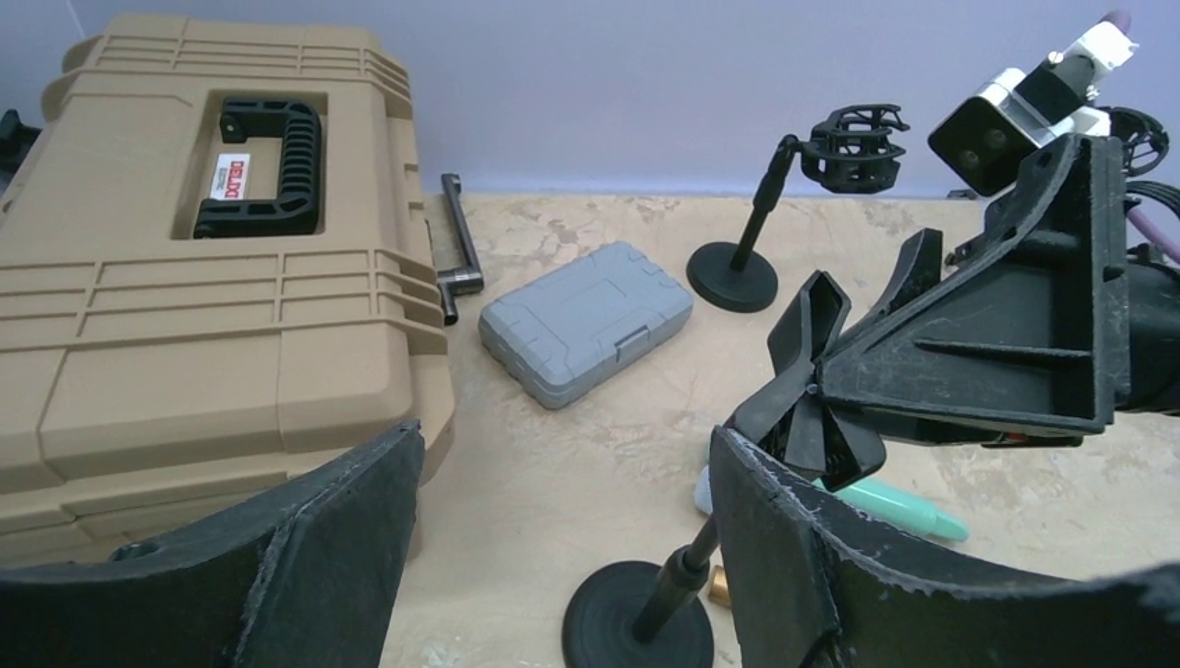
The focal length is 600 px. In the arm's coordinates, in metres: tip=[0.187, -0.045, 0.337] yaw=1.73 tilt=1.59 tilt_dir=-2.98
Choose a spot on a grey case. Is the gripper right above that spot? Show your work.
Grey case: pixel (583, 320)
Spot straight below the gripper: (536, 599)
Error right in the picture ~ 0.035 m
Error up in the picture ~ 0.315 m
Picture right, in the arm's axes = (cos(yaw), sin(yaw)) = (cos(1.73), sin(1.73)) = (-0.159, 0.987)
Picture up, in the arm's axes = (-sin(yaw), cos(yaw)) = (-0.987, -0.159)
Move = error right * picture right + error up * picture up = 0.035 * (-0.159, 0.987) + 0.315 * (-0.987, -0.159) = (-0.316, -0.016) m
New position = tip + move = (0.187, -0.045) + (-0.316, -0.016) = (-0.129, -0.061) m
Length of the move = sqrt((-0.316)**2 + (-0.016)**2) = 0.316 m
Lined up (within 0.02 m)? 0.316 >= 0.02, so no
